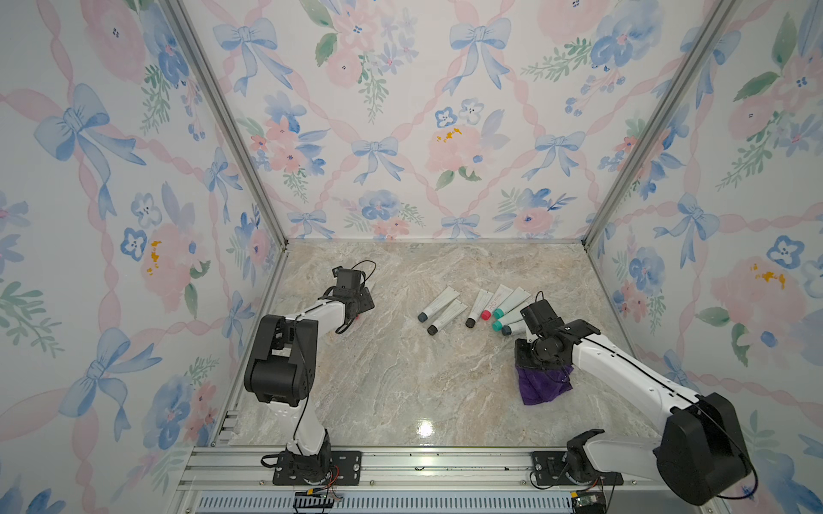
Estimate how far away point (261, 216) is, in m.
1.129
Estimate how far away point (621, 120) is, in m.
0.911
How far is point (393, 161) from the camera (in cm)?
101.4
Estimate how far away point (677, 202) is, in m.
0.849
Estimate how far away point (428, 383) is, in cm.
88.8
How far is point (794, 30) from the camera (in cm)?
58.4
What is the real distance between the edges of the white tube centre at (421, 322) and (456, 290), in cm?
17.4
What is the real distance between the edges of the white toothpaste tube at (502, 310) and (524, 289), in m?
0.127
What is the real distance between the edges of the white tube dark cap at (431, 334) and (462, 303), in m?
0.157
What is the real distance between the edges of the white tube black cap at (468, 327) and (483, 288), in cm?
15.9
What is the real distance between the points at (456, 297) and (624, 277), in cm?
56.2
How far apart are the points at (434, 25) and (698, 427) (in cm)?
91.0
